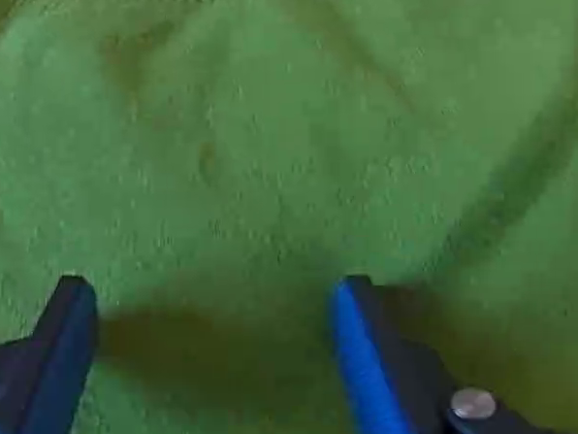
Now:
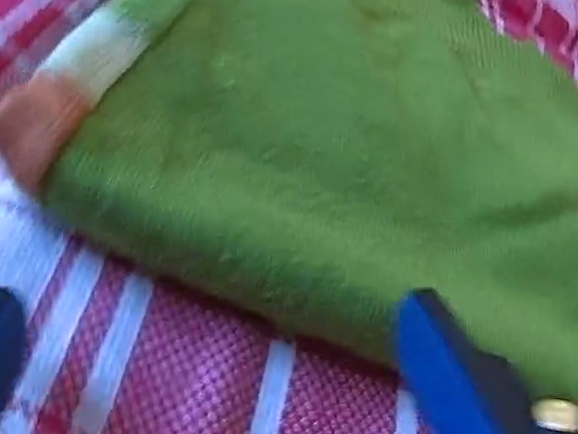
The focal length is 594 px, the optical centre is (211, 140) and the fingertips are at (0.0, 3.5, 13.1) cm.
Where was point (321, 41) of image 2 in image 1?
[75, 155]
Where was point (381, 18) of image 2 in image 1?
[164, 34]
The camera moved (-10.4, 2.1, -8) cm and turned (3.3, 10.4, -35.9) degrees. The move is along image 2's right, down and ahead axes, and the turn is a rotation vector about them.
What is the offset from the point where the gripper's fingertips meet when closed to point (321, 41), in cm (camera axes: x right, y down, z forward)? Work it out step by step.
In image 1: (75, 155)
Lens distortion: small
Corrected for the turn = (75, 155) rotated by (-3.3, -10.4, 35.9) degrees = (-30, 67)
Shift in x = -30 - 321 = -351 px
Pixels from centre = -30 - 211 = -241 px
Depth = (focal length × move right - pixels from centre × move ahead) / shift = (594 × (-10.4) - (-241) × (-8)) / (-351) = (-6177.6 - 1928) / (-351) = -8105.6 / (-351) = 23.1 cm
Right of the camera = (x - centre x) × depth / focal length = (321 - 211) × 23.1 / 594 = 4.3 cm
Down from the camera = (y - centre y) × depth / focal length = (41 - 140) × 23.1 / 594 = -3.9 cm
From the fingertips = (right, down, depth) - fingertips = (4.3, -3.9, 23.1) - (0.0, 3.5, 13.1) = (4.3, -7.4, 10.0) cm
Between the fingers? no
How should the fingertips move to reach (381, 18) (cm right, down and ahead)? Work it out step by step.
In image 1: (164, 34)
Lens distortion: small
Corrected for the turn = (164, 34) rotated by (-3.3, -10.4, 35.9) degrees = (123, 25)
Shift in x = 123 - 381 = -258 px
Pixels from centre = 123 - 211 = -88 px
Depth = (focal length × move right - pixels from centre × move ahead) / shift = (594 × (-10.4) - (-88) × (-8)) / (-258) = (-6177.6 - 704) / (-258) = -6881.6 / (-258) = 26.7 cm
Right of the camera ≈ 8.0 cm
Down from the camera ≈ -5.7 cm
From the fingertips = (right, down, depth) - fingertips = (8.0, -5.7, 26.7) - (0.0, 3.5, 13.1) = (8.0, -9.2, 13.6) cm
Between the fingers? no
